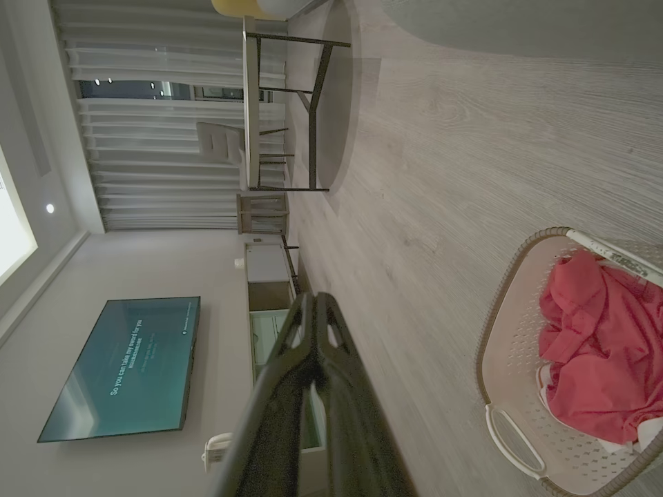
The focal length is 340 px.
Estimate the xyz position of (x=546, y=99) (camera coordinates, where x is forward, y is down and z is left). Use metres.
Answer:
(0.570, -0.244, -0.350)

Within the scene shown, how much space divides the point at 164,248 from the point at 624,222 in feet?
13.86

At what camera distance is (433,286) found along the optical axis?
93.6 cm

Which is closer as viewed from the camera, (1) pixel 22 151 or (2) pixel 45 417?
(2) pixel 45 417

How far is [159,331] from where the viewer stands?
8.847 ft

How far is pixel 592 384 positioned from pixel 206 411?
7.682 ft

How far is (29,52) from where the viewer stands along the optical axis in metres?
3.12

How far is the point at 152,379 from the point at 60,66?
3.29 m

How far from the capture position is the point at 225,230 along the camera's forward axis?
447.0cm

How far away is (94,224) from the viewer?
4090 millimetres

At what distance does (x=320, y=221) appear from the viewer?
2.25 metres

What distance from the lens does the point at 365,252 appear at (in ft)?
4.75

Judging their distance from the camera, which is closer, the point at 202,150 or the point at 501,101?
the point at 501,101

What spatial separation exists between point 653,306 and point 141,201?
4665 millimetres

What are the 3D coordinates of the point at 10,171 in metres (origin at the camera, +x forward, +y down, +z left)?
(2.996, -0.728, 3.025)

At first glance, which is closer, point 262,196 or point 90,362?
point 90,362

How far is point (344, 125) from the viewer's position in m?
1.65

